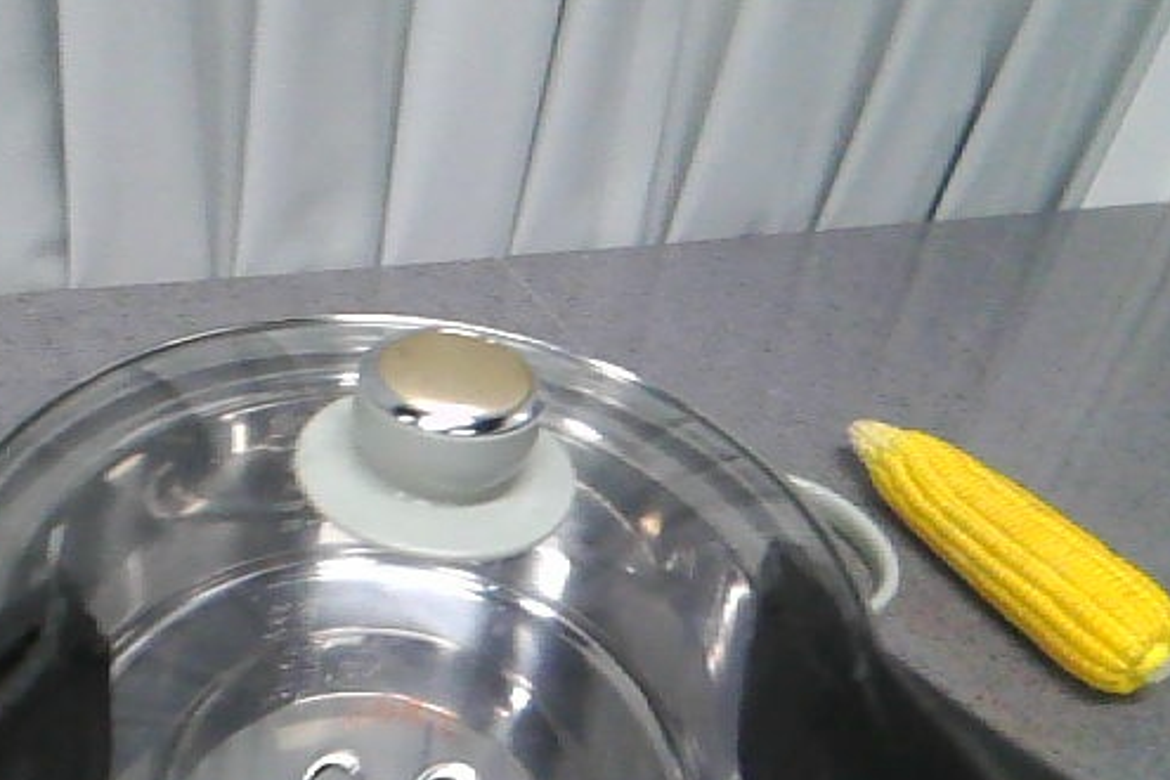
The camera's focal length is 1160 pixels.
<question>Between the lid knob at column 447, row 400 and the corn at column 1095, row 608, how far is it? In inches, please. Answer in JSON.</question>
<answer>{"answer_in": 13.9}</answer>
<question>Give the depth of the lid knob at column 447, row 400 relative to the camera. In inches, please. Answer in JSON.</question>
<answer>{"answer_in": 10.4}</answer>
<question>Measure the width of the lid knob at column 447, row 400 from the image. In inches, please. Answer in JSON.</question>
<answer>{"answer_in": 1.7}</answer>
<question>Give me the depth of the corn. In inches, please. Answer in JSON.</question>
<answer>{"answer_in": 19.0}</answer>
